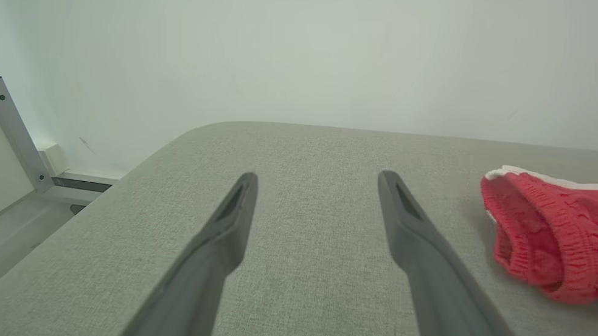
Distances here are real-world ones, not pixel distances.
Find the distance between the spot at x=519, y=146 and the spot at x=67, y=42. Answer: 96.5 centimetres.
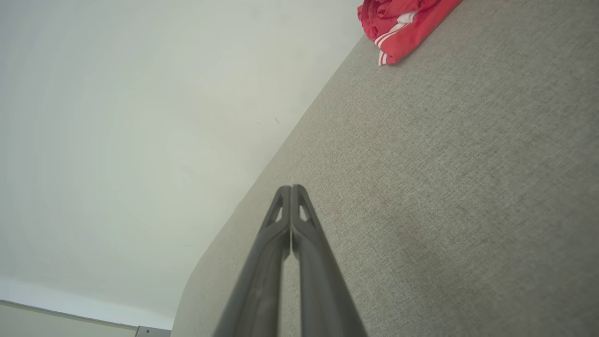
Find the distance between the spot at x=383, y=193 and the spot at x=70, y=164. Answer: 80.1 centimetres.
